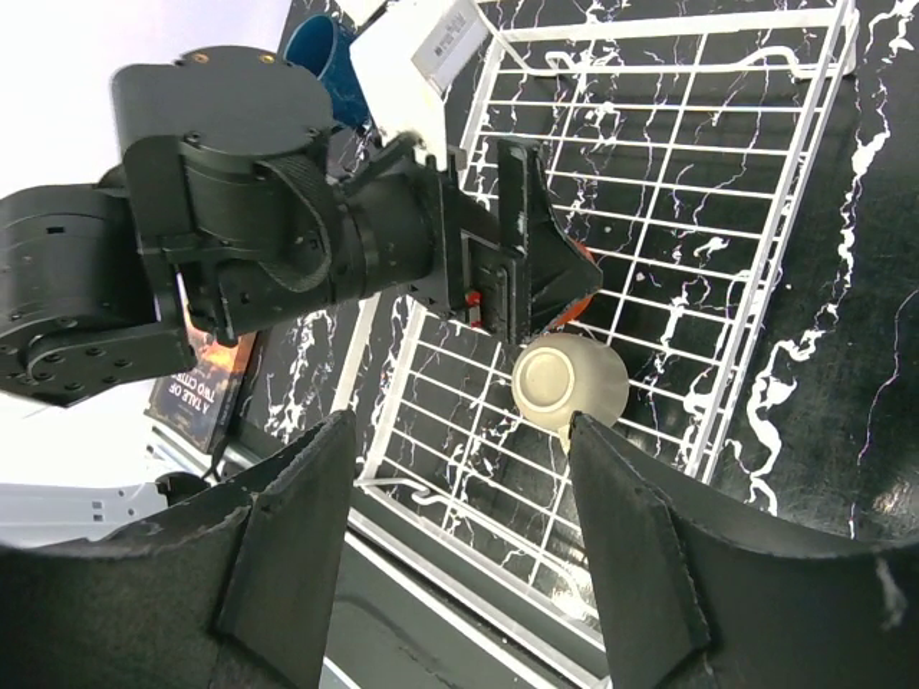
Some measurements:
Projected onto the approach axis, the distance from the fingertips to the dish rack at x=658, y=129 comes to thirteen inches.
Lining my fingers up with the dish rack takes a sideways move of six inches to the right.
